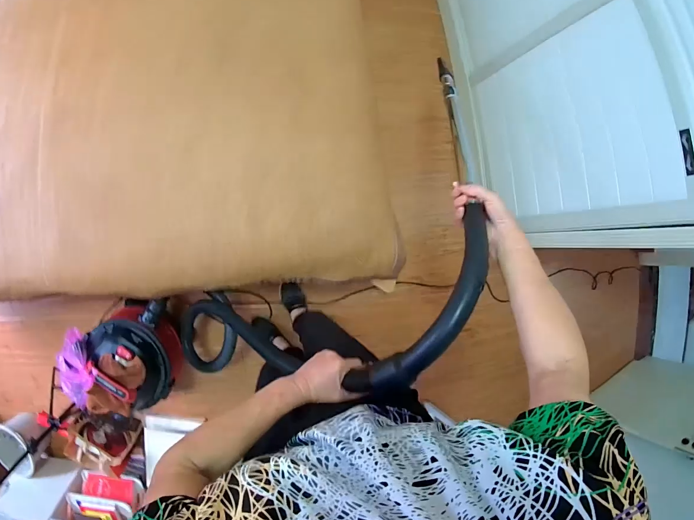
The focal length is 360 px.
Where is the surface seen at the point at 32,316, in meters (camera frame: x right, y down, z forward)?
(-1.345, 0.269, 1.108)

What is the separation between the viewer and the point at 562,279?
1962mm

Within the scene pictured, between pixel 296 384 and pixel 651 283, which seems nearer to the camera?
pixel 296 384

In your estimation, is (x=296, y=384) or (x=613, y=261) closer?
(x=296, y=384)

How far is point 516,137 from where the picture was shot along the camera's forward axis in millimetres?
1265

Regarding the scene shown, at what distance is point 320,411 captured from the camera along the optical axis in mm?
534

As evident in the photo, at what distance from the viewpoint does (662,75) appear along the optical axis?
59.0cm

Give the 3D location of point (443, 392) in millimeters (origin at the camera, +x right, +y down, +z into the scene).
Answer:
(567, 785, 1983)

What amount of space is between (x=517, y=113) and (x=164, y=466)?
1.499 meters

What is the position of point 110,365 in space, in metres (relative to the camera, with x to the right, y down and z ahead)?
(-0.621, 0.291, 0.785)

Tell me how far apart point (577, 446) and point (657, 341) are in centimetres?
331.8

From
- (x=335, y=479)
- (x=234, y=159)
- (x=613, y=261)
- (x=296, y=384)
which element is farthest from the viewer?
(x=613, y=261)

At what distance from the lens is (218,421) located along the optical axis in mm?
433

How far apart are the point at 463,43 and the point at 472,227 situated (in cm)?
140.1

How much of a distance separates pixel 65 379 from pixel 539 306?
1135 millimetres

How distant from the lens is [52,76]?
2.141ft

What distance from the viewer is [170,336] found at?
1.073 meters

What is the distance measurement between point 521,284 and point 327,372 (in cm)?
31.7

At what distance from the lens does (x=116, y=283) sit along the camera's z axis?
0.770m

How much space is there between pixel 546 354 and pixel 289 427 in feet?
1.272

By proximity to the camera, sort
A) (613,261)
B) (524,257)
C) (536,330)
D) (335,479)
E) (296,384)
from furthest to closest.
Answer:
(613,261), (296,384), (524,257), (536,330), (335,479)

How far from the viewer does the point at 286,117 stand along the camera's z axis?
32.42 inches
